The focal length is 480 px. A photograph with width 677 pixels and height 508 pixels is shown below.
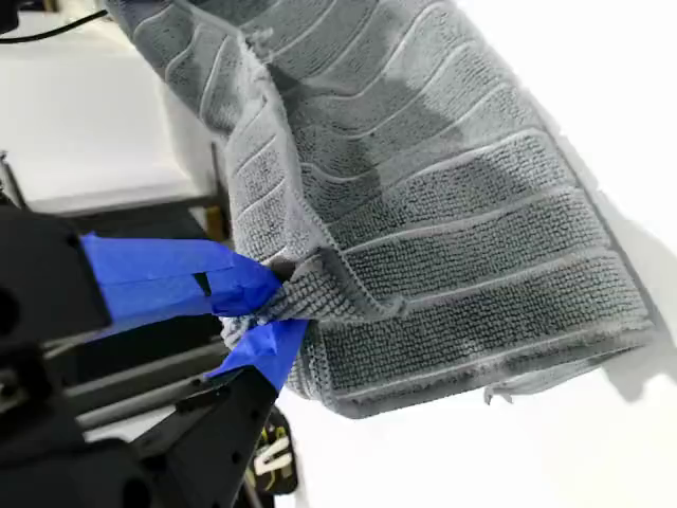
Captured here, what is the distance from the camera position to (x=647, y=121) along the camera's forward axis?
0.160 metres

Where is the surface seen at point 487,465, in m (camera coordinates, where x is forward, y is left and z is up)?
(0.293, -0.088, -0.129)

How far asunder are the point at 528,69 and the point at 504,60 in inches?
0.41

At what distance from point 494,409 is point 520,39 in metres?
0.193

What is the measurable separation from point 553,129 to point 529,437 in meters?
0.160

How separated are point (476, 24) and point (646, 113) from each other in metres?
0.085

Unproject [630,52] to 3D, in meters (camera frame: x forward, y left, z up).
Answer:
(0.160, -0.097, 0.067)

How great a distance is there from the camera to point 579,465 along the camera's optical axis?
226 millimetres

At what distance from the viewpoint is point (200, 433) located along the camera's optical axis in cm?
8.3

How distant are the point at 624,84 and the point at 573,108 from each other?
0.068 feet

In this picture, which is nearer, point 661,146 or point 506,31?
point 661,146

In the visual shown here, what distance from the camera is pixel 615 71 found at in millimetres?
166

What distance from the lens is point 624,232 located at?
0.178 m

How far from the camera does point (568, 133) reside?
0.616 ft

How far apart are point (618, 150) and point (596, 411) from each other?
11.4 cm

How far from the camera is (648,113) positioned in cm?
15.9

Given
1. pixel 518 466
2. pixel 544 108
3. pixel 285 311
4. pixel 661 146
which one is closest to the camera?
pixel 285 311

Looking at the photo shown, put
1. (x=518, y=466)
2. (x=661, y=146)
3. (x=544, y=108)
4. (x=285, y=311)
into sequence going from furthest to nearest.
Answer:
(x=518, y=466) → (x=544, y=108) → (x=661, y=146) → (x=285, y=311)

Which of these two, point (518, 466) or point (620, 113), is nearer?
point (620, 113)

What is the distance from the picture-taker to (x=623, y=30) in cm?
16.1

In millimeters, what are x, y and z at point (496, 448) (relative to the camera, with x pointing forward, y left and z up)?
(282, -91, -114)

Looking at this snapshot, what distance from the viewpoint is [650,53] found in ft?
0.508

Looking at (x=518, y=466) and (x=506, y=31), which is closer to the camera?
(x=506, y=31)
